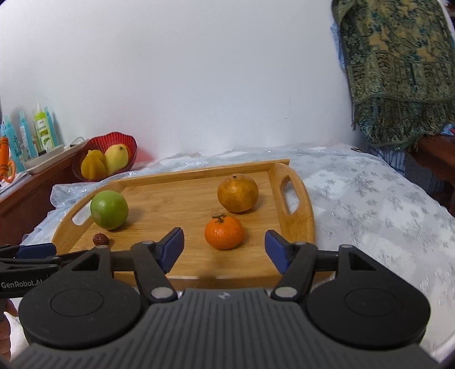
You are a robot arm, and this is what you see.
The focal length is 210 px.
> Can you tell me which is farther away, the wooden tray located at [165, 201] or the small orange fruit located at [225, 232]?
That's the wooden tray.
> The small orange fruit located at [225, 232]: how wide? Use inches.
About 1.6 inches.
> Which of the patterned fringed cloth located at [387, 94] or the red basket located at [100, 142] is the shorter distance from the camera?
The patterned fringed cloth is the nearer one.
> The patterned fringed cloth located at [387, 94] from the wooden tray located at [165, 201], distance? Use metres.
I'd say 0.629 metres.
